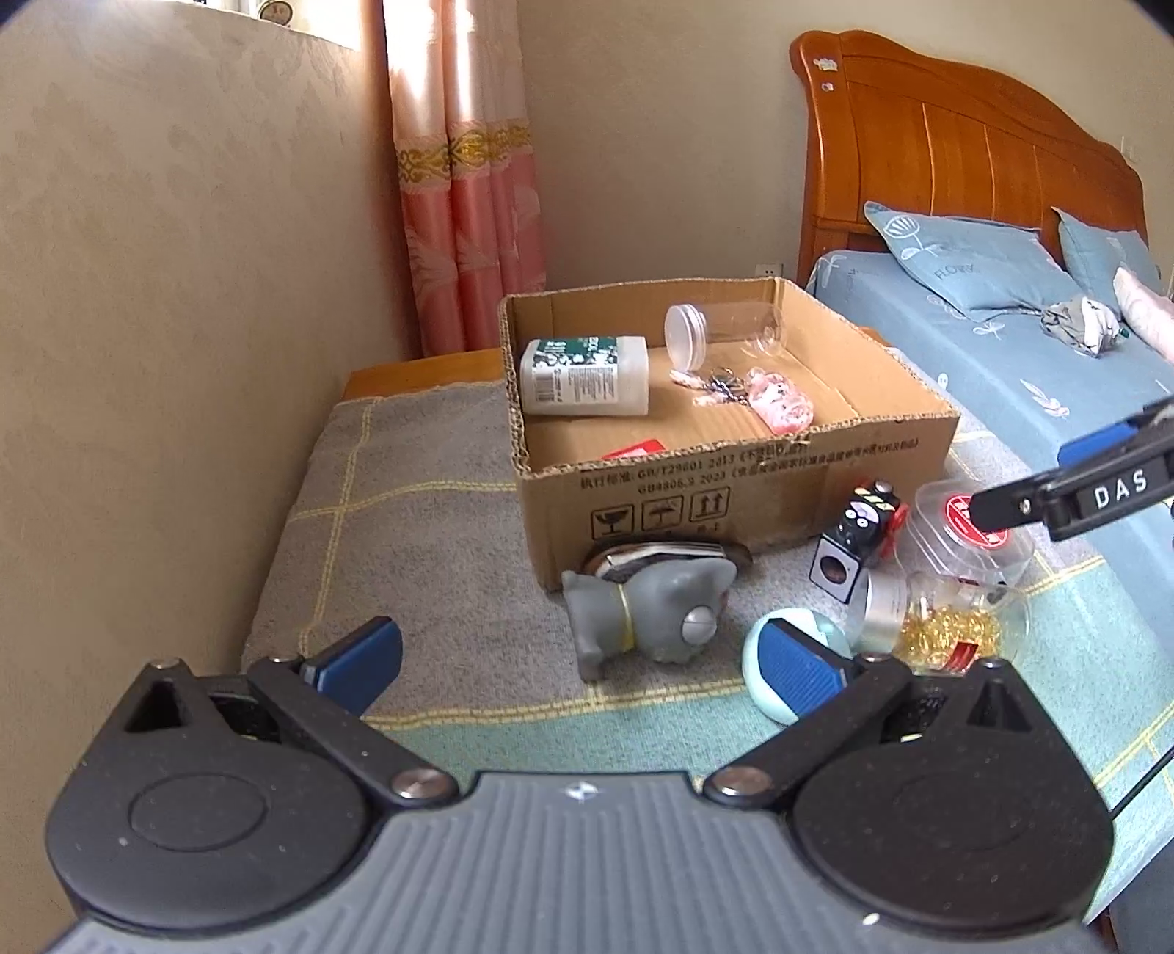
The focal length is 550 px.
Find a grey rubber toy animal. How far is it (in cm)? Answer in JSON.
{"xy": [666, 610], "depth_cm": 21.5}
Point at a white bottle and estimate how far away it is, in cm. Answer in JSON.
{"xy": [564, 376], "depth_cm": 34.3}
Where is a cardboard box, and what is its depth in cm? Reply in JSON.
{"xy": [723, 478], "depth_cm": 24.8}
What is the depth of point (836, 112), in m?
0.98
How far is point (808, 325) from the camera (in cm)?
41.0
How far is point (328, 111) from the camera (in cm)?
41.7
